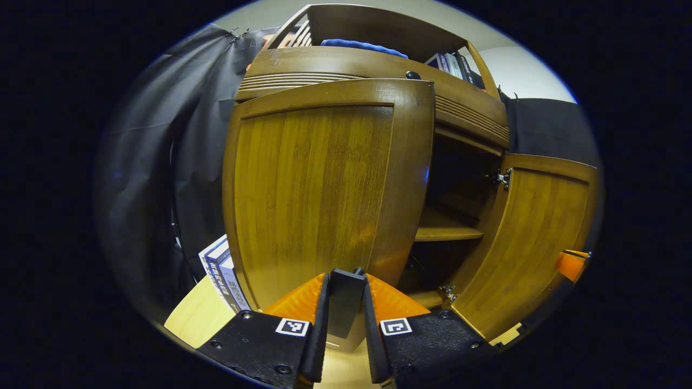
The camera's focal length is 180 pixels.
Estimate how far from the lens point (207, 222) is. Report lengths in centimetres. Answer: about 51.0 cm
Depth estimate for point (271, 187), please. Report lengths in centimetres. Answer: about 19.2 cm
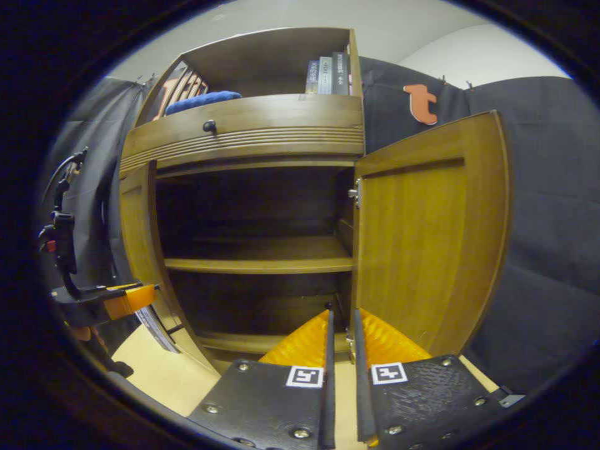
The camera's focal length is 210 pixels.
Estimate how far from the lens the blue cloth near (204, 100) is. Report lengths in centimetres. Answer: about 30.1 cm
Depth estimate for the dark knob near (209, 126), please. Report lengths in centimetres. Answer: about 27.1 cm
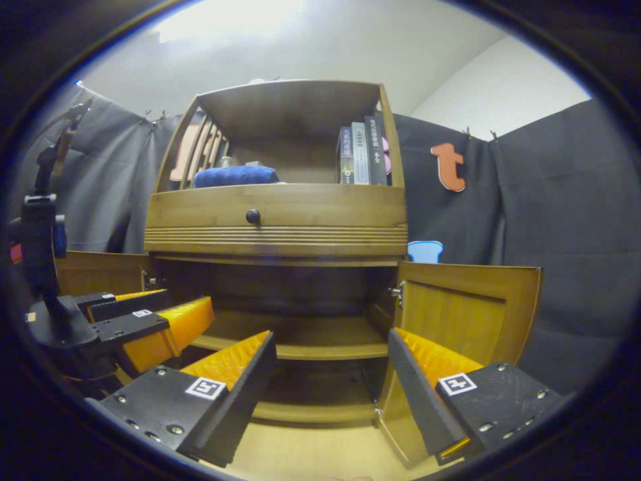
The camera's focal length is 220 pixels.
Estimate how far from the lens the wooden shoe cabinet near (275, 220) is. Report lengths in centimetres. Answer: about 33.9 cm
Depth estimate for point (367, 314), please. Report lengths in centimetres. Answer: about 55.8 cm
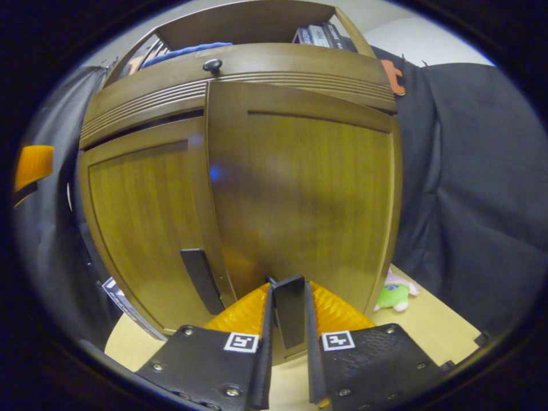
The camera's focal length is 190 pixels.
Estimate how far from the lens point (308, 231) is. Report lengths in centimetres. Answer: about 15.0 cm
Depth estimate for point (263, 103), please. Report lengths in centimetres. Answer: about 11.4 cm
